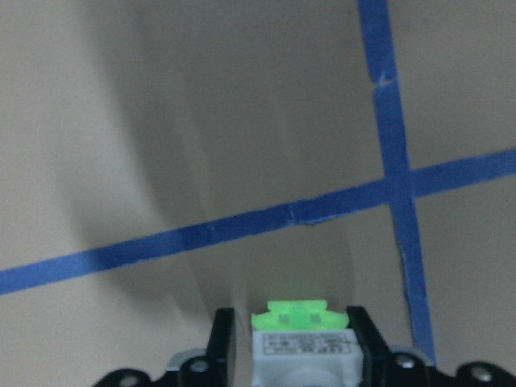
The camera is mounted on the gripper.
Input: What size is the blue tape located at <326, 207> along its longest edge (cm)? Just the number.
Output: 3.8
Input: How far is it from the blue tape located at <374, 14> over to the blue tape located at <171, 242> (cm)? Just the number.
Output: 11.1
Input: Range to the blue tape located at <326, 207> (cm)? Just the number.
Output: 14.5
